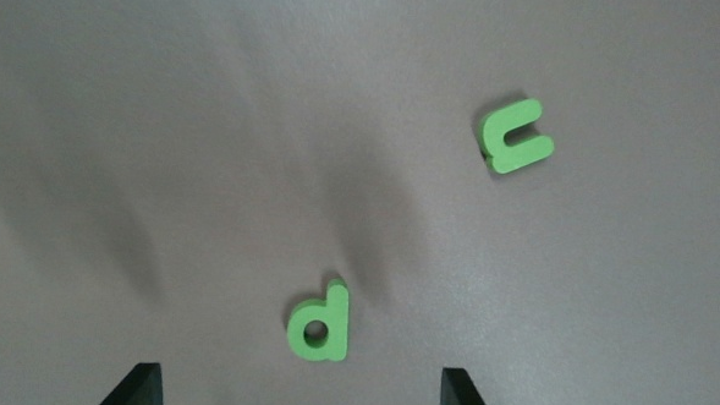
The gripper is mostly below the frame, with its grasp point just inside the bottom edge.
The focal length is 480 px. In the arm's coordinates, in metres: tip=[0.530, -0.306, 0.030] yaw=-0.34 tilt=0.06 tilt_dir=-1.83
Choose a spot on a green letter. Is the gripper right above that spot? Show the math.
Green letter: at (330, 312)
Where the gripper would land: (307, 347)
Gap right in the picture: about 0.010 m
Gap up in the picture: about 0.015 m
Picture right, in the arm's axes = (cos(yaw), sin(yaw)) = (cos(-0.34), sin(-0.34)) = (0.943, -0.333)
Picture up, in the arm's axes = (-sin(yaw), cos(yaw)) = (0.333, 0.943)
Move = gap right * picture right + gap up * picture up = 0.010 * (0.943, -0.333) + 0.015 * (0.333, 0.943) = (0.014, 0.011) m
Goal = tip + move = (0.530, -0.306) + (0.014, 0.011) = (0.544, -0.295) m
Length of the move = sqrt(0.014^2 + 0.011^2) = 0.018 m
Lined up (within 0.02 m)? 0.018 < 0.02, so yes
